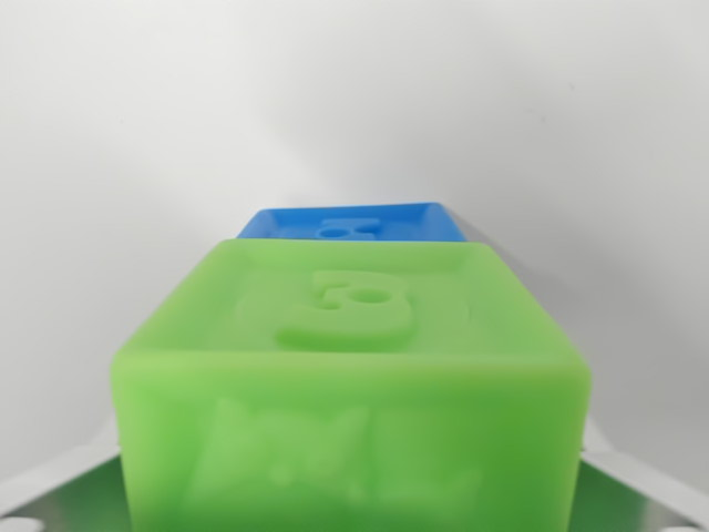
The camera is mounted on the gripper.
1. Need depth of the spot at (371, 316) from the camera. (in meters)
0.084
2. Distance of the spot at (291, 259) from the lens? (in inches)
4.2
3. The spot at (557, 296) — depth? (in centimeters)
17.1
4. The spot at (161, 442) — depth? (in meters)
0.072
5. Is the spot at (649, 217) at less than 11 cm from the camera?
no
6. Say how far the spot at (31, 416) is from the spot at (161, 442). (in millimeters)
138
